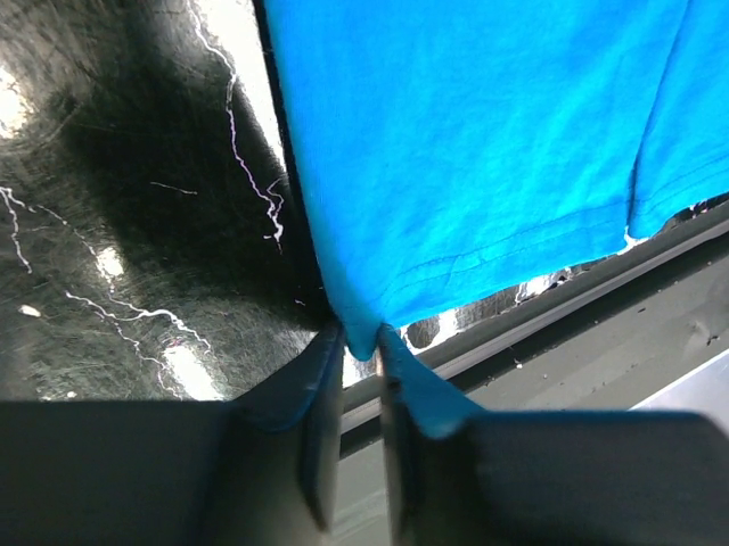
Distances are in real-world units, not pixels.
Distance of the point at (x=369, y=344) relative to the point at (x=424, y=412)?
Answer:
The point at (x=369, y=344) lies at a distance from the point at (x=424, y=412) of about 3.1 inches.
The point at (x=49, y=258) is how far from the camera?
Answer:
From where the picture was taken, the point at (x=49, y=258) is about 4.0 inches away.
what is distance of the point at (x=383, y=30) to the camera
Answer:
The z-distance from the camera to the point at (x=383, y=30) is 4.0 inches.
Can you see whether the point at (x=583, y=516) or the point at (x=424, y=412) is farther from the camera?
Answer:
Comparing the point at (x=583, y=516) with the point at (x=424, y=412), the object at greater depth is the point at (x=424, y=412).
